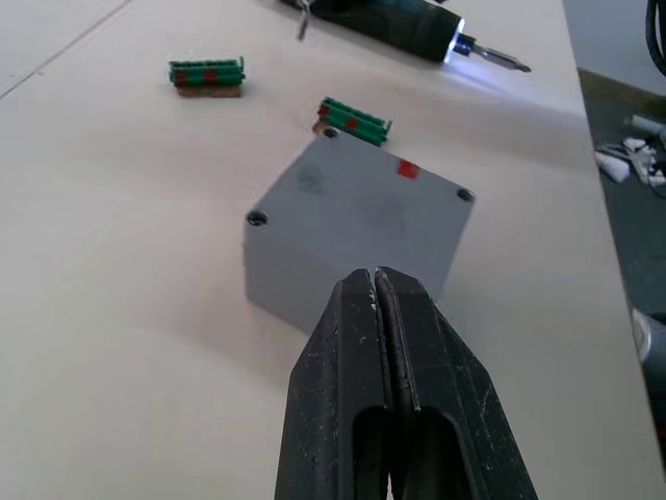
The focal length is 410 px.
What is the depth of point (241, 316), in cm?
16.8
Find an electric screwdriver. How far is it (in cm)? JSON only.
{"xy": [401, 16], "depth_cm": 30.2}
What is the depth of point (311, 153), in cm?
16.5
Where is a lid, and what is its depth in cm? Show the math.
Location: (377, 199)
Opposite edges: (279, 179), (454, 251)
Size in pixels = √((454 − 279)² + (251 − 179)²) = 189 px
Real size ≈ 6.9 cm
Depth = focal length × real size ÷ size in pixels = 410 × 6.9 ÷ 189 = 15.0 cm
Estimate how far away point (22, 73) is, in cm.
23.7
